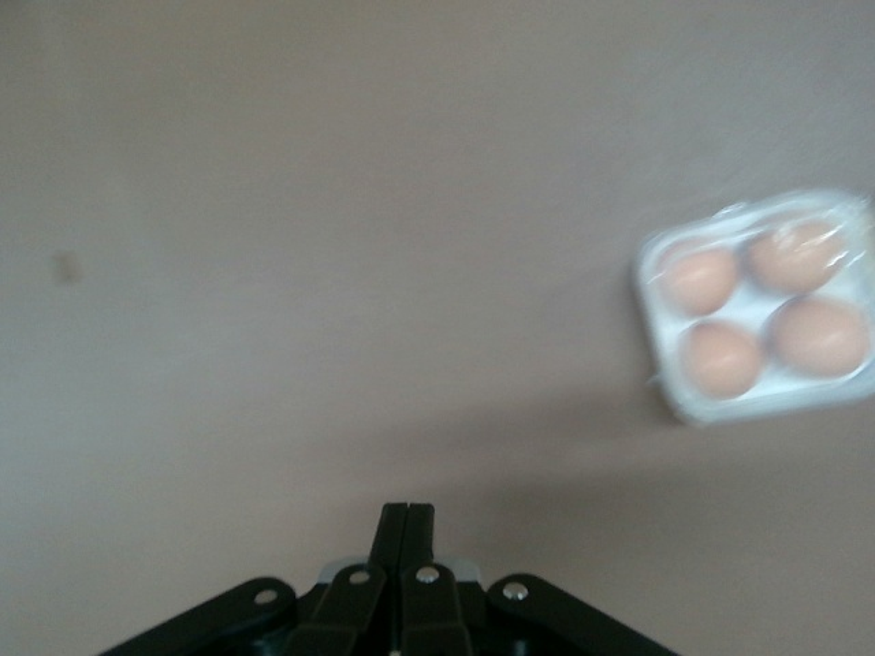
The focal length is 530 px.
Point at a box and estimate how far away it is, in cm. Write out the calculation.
Pixel: (759, 308)
Edges: (746, 202), (781, 411)
Size in the image = sqrt((781 - 746)^2 + (411 - 202)^2) = 212 px
Physical size: about 11.5 cm
Distance = focal length * physical size / size in the image = 530 * 11.5 / 212 = 28.8 cm
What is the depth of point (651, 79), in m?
0.300
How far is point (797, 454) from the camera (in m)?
0.291
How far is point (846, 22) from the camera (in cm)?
26.7
